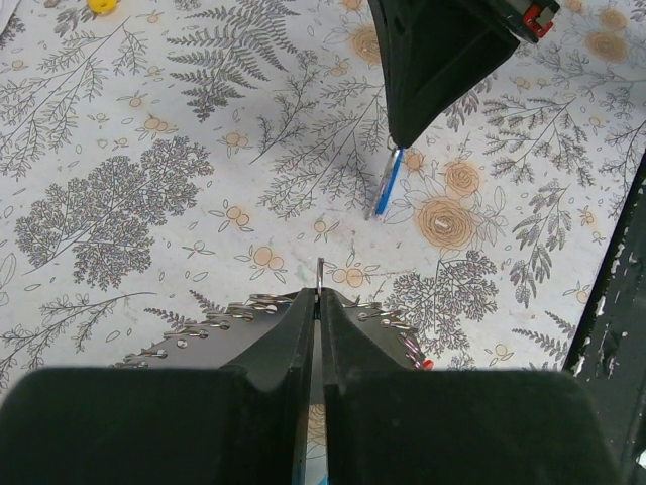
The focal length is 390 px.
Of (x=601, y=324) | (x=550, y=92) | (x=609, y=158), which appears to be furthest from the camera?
(x=550, y=92)

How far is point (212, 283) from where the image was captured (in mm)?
243

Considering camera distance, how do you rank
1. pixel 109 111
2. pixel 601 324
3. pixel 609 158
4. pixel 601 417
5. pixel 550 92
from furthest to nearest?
pixel 550 92, pixel 609 158, pixel 109 111, pixel 601 324, pixel 601 417

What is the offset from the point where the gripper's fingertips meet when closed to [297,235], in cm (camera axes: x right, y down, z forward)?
(-1.5, -2.6, 11.1)

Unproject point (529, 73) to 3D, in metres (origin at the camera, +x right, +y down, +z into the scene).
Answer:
(0.177, -0.151, 0.337)

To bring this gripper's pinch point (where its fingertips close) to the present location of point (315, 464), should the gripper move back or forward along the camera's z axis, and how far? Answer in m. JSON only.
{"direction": "forward", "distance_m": 0.061}

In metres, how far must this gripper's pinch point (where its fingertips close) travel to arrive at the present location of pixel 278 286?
0.100

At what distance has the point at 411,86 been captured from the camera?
20.5 centimetres

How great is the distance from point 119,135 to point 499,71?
0.310 meters

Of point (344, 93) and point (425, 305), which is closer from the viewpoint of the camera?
point (425, 305)

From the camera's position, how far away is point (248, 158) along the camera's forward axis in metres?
0.279

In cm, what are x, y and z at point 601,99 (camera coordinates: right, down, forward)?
(23.6, -12.7, 33.2)

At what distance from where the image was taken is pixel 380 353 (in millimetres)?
87

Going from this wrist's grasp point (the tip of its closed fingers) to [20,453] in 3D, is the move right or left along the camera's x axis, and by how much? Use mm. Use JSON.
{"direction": "left", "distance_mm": 20}

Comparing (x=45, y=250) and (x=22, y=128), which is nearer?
(x=45, y=250)

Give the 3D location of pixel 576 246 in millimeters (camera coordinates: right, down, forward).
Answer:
(179, -1, 276)

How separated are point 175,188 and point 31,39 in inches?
7.04

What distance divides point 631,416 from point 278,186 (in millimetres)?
263

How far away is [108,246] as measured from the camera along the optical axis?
0.246m

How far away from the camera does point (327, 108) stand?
0.991ft

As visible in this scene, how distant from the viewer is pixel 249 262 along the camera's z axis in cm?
25.0

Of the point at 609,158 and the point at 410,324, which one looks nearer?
the point at 410,324

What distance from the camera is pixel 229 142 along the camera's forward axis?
0.927ft

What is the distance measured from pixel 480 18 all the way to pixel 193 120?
201mm

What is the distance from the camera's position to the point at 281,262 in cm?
25.2

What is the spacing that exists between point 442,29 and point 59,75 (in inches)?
10.97

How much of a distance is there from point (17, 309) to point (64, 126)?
0.132 metres
